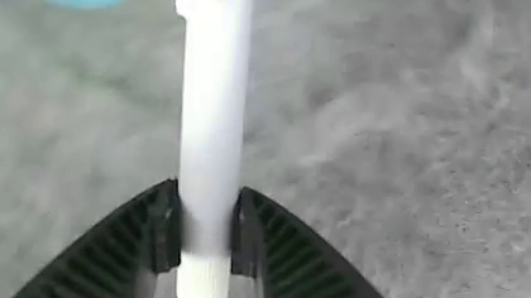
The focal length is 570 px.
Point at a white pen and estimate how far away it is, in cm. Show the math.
Location: (221, 37)
Opposite edges: (185, 59), (248, 64)
Apparent size = √((248 - 185)² + (64 - 59)²) = 63 px
True size ≈ 1.3 cm
Distance = focal length · true size / apparent size = 570 · 1.3 / 63 = 11.8 cm
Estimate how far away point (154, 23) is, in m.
0.19
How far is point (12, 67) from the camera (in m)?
0.20
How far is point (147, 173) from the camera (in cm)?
21.8
